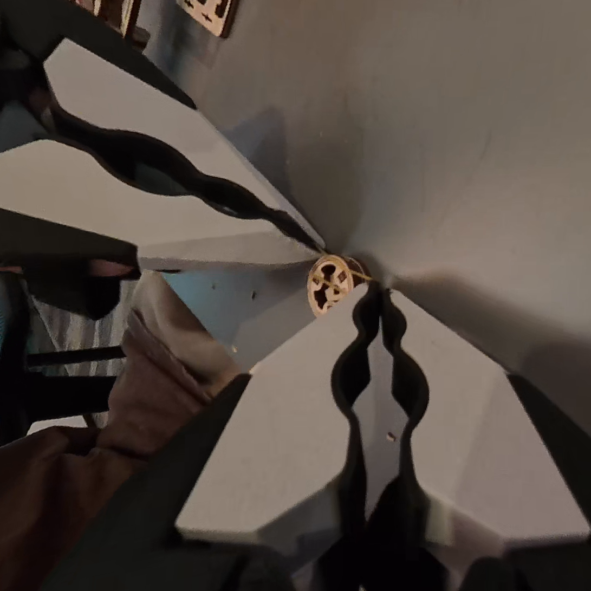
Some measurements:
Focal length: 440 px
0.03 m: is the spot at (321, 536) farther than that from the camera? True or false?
True
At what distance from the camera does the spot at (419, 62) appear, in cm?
14.3 cm
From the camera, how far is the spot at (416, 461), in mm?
70 mm
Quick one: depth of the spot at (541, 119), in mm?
110 mm
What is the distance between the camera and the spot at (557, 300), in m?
0.106 m
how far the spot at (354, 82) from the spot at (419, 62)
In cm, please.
3.0 cm
